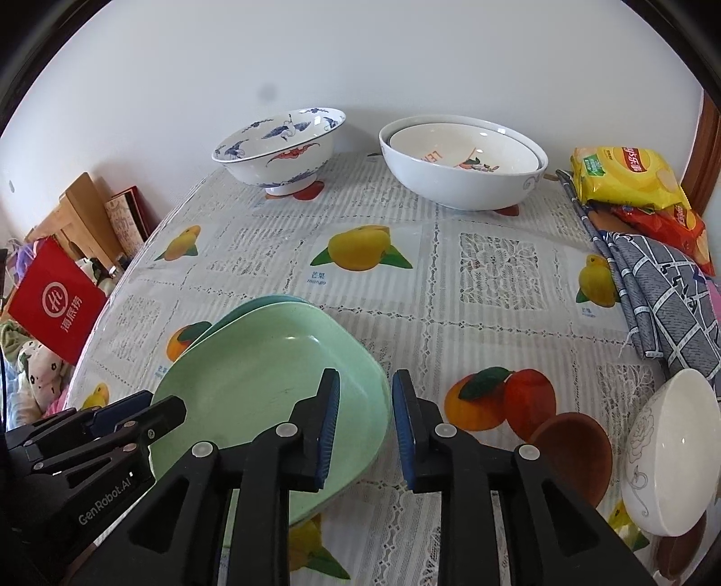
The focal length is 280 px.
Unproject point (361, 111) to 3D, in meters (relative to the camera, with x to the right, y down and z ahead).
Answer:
(-0.008, -0.299, 0.347)

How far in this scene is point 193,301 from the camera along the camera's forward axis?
241 millimetres

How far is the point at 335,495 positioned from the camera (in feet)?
0.364

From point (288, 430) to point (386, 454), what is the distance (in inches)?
3.94

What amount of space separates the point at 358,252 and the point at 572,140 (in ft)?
1.323

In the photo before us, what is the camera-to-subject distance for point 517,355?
180 millimetres

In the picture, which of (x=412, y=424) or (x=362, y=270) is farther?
(x=362, y=270)

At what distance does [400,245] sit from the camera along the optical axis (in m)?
0.245

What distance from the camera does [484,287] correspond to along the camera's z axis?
21.8cm

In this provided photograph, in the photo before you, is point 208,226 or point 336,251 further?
point 208,226

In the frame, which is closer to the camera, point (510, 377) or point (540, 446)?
point (540, 446)

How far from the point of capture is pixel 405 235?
251mm

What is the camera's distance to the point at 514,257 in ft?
0.747

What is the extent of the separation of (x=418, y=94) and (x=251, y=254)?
1.061 feet

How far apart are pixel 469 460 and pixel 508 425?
0.116 m

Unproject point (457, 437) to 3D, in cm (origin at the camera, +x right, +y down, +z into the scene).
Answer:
(2.7, 3.9, 7.4)

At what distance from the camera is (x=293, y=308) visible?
7.18 inches

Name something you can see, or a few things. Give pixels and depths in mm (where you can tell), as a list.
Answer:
- small white bowl (671, 451)
- blue-and-white crane bowl (280, 144)
- light green plate (271, 373): 180 mm
- red bag (53, 302)
- brown bowl (577, 451): 118 mm
- grey checked cloth (667, 298)
